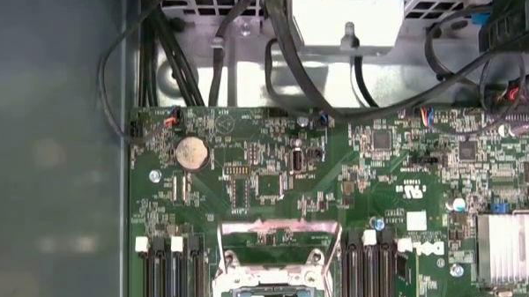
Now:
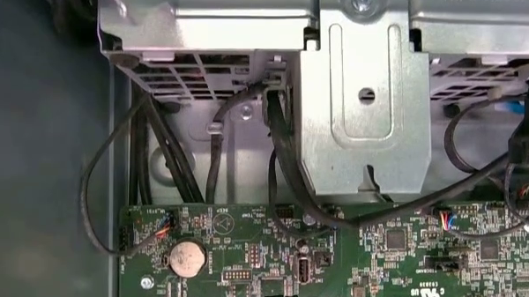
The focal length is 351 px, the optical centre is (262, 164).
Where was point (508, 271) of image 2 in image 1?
[484, 171]
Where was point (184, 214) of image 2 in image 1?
[189, 115]
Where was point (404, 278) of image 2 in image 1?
[389, 176]
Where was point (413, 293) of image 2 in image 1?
[397, 189]
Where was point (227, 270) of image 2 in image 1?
[227, 165]
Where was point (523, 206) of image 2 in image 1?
[497, 111]
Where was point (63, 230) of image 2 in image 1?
[84, 95]
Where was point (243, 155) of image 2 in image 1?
[243, 69]
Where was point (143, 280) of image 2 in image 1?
[151, 173]
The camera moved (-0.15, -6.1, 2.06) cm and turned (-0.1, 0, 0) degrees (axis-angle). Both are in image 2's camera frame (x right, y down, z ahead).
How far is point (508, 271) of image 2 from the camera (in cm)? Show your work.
In image 1: (484, 171)
Lens distortion: small
With the camera's turn undone = (484, 171) rotated by (0.1, 0, 0) degrees = (484, 170)
Disparity in y = 170 − 271 = -101 px
Pixels from centre = 170 − 164 = 6 px
Depth = (focal length × move down − pixels from centre × move ahead) ÷ disparity = (351 × (-6.1) − 6 × 2.06) ÷ (-101) = (-2141.1 − 12.36) ÷ (-101) = -2153.46 ÷ (-101) = 21.3 cm
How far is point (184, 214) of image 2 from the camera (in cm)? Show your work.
In image 1: (189, 115)
Lens distortion: small
With the camera's turn undone = (189, 115) rotated by (0.1, 0, 0) degrees = (189, 114)
Disparity in y = 114 − 214 = -100 px
Pixels from centre = 114 − 164 = -50 px
Depth = (focal length × move down − pixels from centre × move ahead) ÷ disparity = (351 × (-6.1) − (-50) × 2.06) ÷ (-100) = (-2141.1 − (-103)) ÷ (-100) = -2038.1 ÷ (-100) = 20.4 cm
